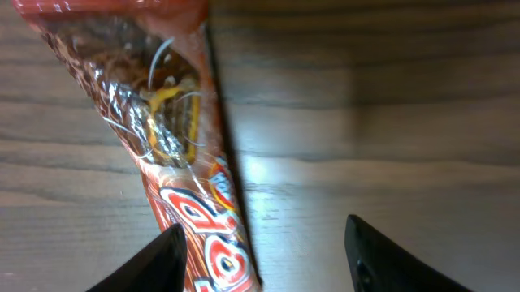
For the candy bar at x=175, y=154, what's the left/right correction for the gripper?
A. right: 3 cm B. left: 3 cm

B

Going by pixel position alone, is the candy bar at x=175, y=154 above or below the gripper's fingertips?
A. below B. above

B

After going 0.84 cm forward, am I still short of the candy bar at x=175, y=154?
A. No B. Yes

B

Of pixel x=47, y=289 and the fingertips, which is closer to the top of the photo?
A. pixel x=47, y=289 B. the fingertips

B

